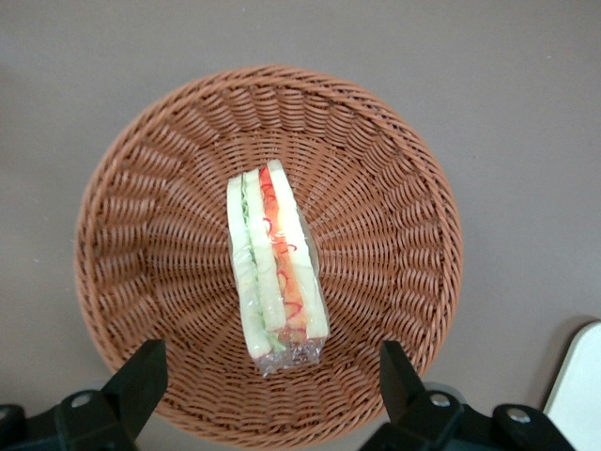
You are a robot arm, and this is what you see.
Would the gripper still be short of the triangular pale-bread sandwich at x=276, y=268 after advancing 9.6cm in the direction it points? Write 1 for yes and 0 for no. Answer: 0
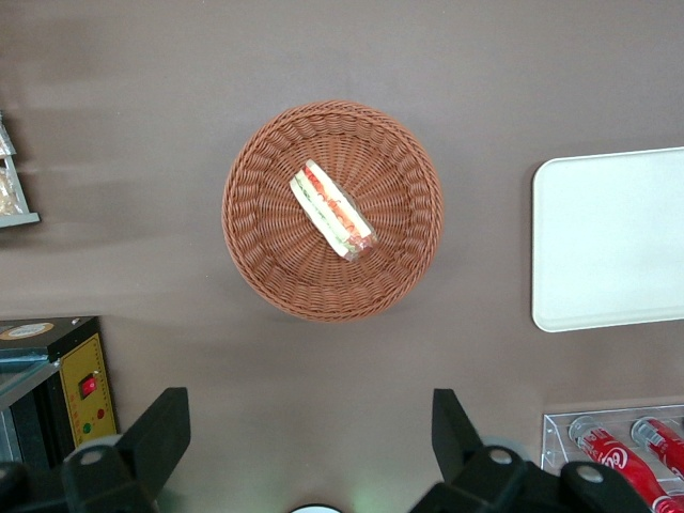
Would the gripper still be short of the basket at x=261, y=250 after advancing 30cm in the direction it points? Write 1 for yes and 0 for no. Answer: 1
